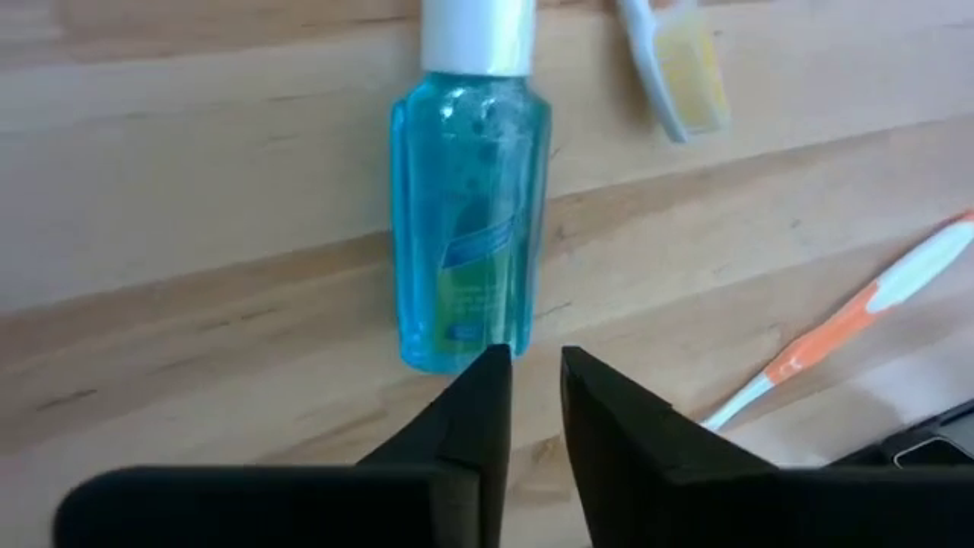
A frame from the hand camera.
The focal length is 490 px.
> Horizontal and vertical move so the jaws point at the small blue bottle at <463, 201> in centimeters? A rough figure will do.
2 left / 3 up
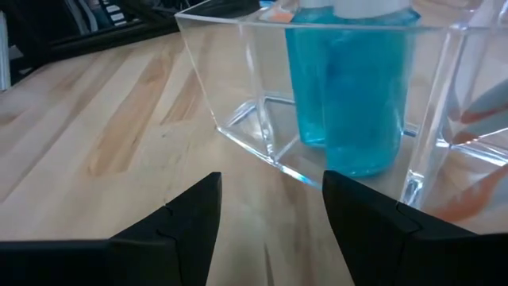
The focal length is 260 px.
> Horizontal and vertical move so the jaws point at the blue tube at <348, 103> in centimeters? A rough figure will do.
3 right / 3 up
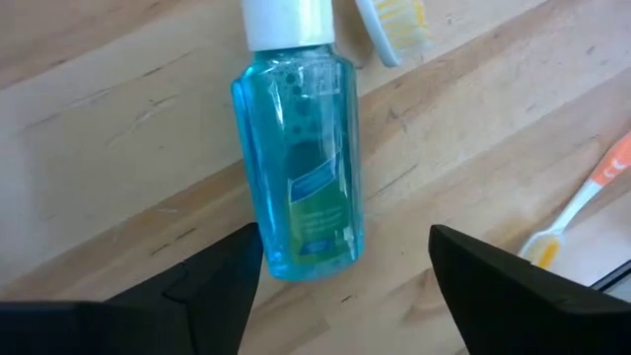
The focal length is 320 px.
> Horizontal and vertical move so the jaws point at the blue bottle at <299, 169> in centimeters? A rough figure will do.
2 left / 3 up
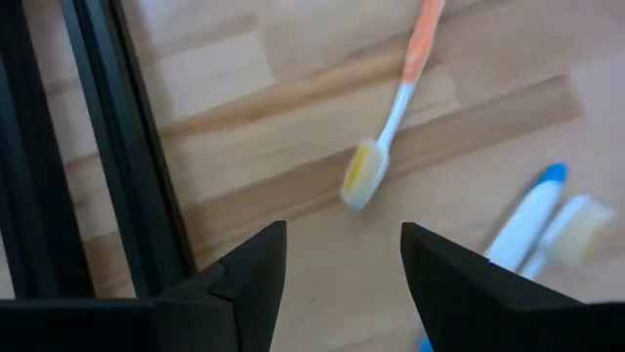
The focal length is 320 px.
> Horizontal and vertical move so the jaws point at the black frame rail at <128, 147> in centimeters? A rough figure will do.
10 left / 2 up
